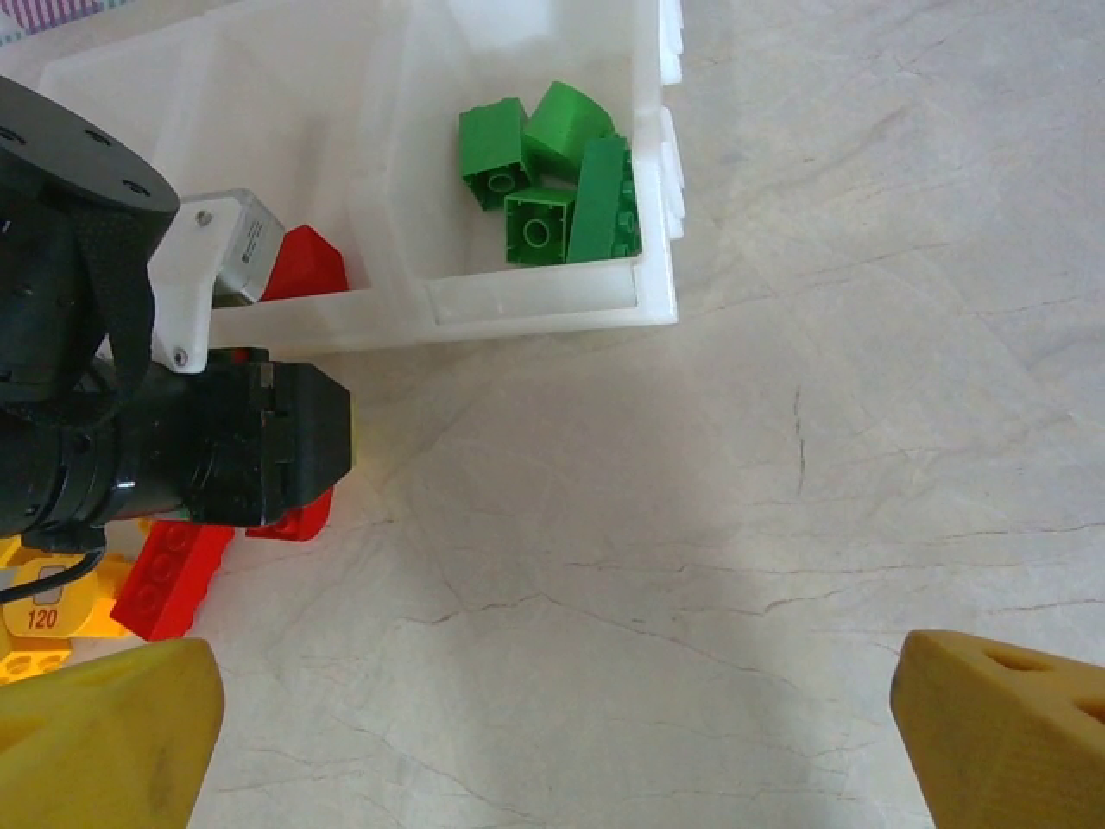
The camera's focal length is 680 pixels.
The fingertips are 7.3 in off the table.
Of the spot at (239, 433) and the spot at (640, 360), the spot at (640, 360) is lower.
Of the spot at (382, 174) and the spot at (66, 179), the spot at (382, 174) is lower.
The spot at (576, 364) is 0.0 in above the table.
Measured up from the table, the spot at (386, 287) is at 2.0 in.
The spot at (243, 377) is 3.9 in above the table.
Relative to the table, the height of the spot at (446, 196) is 1.4 in.
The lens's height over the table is 11.0 in.
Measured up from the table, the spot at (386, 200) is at 3.0 in.
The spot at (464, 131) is 1.4 in above the table.
